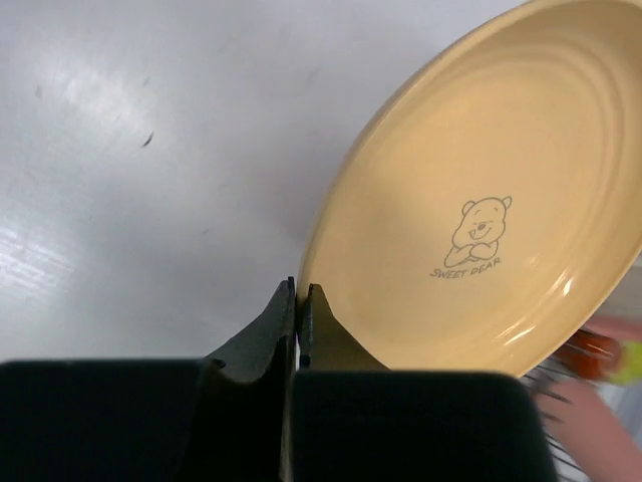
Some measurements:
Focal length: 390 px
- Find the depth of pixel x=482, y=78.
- 13.8 centimeters
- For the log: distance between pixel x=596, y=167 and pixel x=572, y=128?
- 3.1 centimeters
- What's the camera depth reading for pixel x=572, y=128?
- 16.9 centimeters
